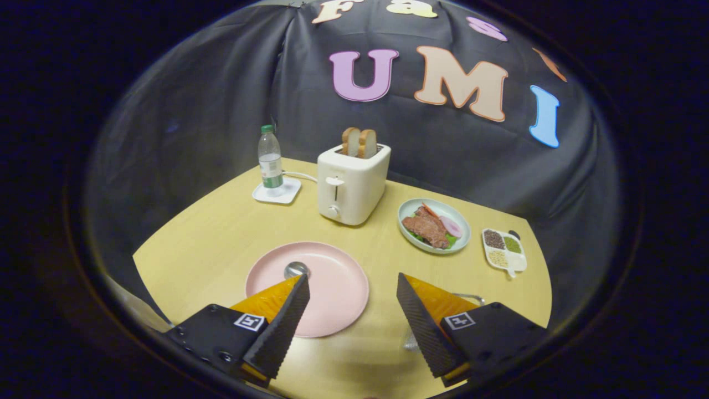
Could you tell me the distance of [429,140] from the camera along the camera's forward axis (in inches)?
24.48

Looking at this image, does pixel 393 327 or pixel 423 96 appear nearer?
pixel 393 327

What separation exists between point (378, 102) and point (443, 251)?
639 mm

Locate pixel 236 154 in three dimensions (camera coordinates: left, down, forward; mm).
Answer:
(645, -312, 762)

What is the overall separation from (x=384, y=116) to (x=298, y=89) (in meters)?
0.454

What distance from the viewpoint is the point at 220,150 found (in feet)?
2.223

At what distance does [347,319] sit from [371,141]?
1.482ft

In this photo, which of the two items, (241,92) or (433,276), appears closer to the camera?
(433,276)

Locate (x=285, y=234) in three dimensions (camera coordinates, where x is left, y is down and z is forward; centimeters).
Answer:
(17.1, 7.6, 39.7)

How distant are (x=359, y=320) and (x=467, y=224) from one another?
387 mm

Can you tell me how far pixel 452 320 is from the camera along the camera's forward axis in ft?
0.202

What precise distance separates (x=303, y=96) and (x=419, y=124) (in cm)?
55.1

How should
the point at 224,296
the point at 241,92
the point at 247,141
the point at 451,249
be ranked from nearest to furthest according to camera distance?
the point at 224,296
the point at 451,249
the point at 241,92
the point at 247,141

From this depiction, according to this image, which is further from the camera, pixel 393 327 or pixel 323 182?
pixel 323 182

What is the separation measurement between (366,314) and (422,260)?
7.34 inches

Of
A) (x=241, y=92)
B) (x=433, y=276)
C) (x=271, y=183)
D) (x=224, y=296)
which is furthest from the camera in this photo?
(x=241, y=92)

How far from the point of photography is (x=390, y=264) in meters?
0.357

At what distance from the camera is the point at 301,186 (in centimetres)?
57.9

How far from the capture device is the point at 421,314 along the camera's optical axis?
0.081 m

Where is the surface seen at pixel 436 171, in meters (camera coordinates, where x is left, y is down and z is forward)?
(-0.323, -0.165, 0.688)

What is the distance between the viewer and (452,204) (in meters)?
0.572

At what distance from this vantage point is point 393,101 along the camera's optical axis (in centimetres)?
57.3

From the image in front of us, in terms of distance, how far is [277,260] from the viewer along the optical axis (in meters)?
0.313
